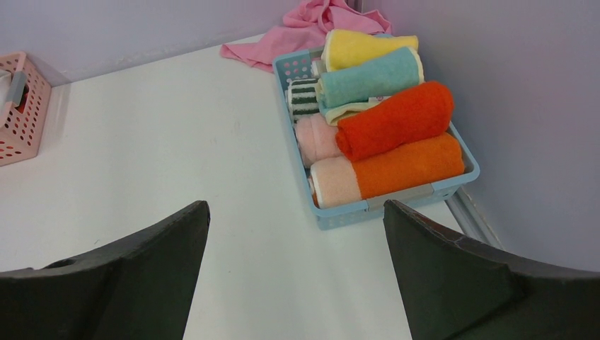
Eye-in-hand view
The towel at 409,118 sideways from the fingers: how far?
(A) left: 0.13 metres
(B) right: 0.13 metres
B
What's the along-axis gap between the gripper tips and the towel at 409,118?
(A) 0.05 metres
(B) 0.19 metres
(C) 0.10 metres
B
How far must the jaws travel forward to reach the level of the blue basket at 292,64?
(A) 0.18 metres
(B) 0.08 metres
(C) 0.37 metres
C
